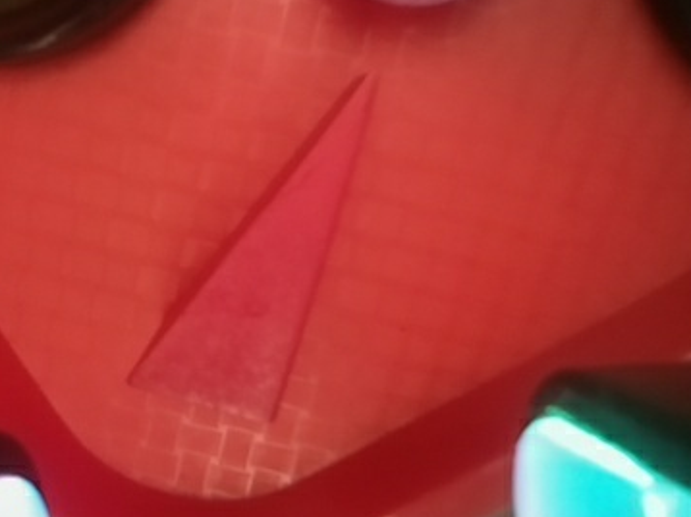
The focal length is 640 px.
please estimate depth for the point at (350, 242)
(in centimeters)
About 13.1 cm.

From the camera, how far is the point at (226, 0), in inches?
About 4.7 in.

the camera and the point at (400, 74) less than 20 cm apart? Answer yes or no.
Yes.

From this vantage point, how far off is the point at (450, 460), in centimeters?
About 13.0 cm.

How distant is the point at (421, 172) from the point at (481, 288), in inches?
About 1.1 in.

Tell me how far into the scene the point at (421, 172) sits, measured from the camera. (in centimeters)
About 12.9 cm.

